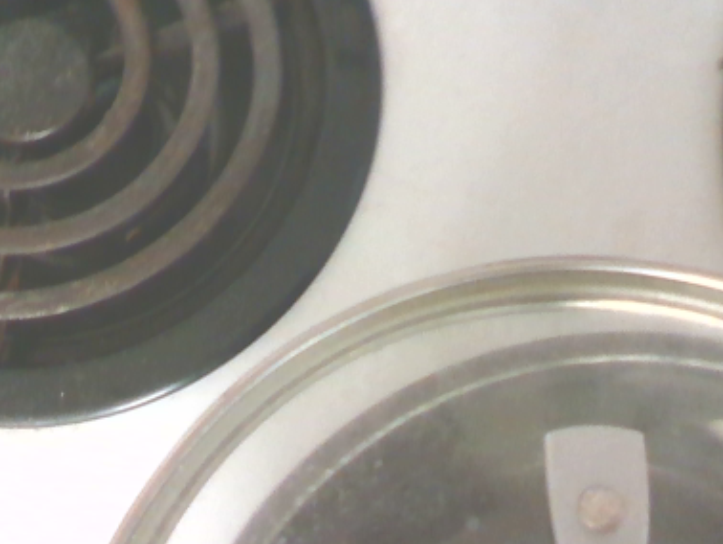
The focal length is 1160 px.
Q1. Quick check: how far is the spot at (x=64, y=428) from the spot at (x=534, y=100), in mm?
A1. 148 mm

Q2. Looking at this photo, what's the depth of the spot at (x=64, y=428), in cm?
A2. 29.3 cm

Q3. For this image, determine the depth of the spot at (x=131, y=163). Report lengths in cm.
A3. 30.1 cm

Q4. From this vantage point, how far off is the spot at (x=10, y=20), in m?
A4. 0.316 m

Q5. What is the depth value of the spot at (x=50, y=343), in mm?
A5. 293 mm

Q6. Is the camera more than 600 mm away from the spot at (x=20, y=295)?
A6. no

